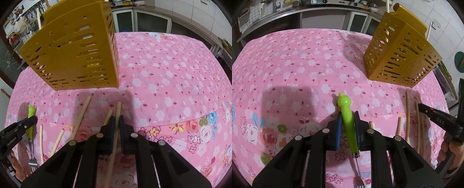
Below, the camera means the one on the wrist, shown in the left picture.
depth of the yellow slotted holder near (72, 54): 9 cm.
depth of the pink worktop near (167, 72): 15 cm.
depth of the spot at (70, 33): 7 cm.
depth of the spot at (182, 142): 9 cm.
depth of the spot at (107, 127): 9 cm.
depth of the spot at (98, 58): 10 cm.
